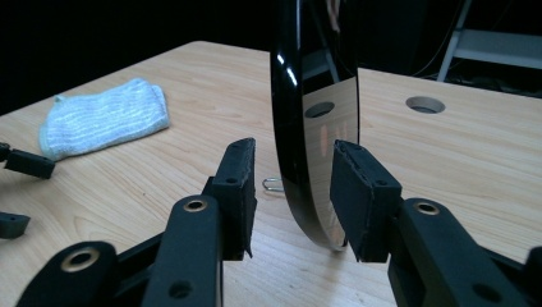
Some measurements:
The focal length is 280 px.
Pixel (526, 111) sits 35.2 cm from the camera.
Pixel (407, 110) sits 37.3 cm from the camera.
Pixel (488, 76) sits 171.5 cm from the camera.
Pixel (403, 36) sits 139.9 cm from the camera.
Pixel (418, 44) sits 138.5 cm from the camera.
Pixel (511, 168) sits 27.6 cm from the camera.
